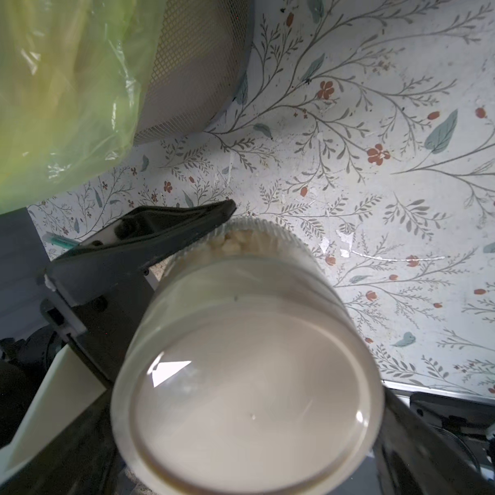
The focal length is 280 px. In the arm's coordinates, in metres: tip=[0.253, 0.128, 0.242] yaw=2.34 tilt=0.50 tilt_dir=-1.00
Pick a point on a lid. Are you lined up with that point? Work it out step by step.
Lid: pixel (253, 406)
Going straight down, the gripper lands at: (252, 401)
Offset right in the image ≈ 0.005 m
Offset up in the image ≈ 0.010 m
Image right, in the arm's axes = (cos(yaw), sin(yaw)) = (cos(2.34), sin(2.34)) = (-0.696, 0.718)
Image up, in the arm's axes = (-sin(yaw), cos(yaw)) = (-0.718, -0.696)
Move = offset right * image right + offset up * image up = 0.005 * (-0.696, 0.718) + 0.010 * (-0.718, -0.696) = (-0.011, -0.003) m
Target = tip + move = (0.253, 0.128) + (-0.011, -0.003) = (0.242, 0.125) m
Distance to move = sqrt((-0.011)^2 + (-0.003)^2) = 0.011 m
Lined up (within 0.02 m)? 0.011 < 0.02, so yes
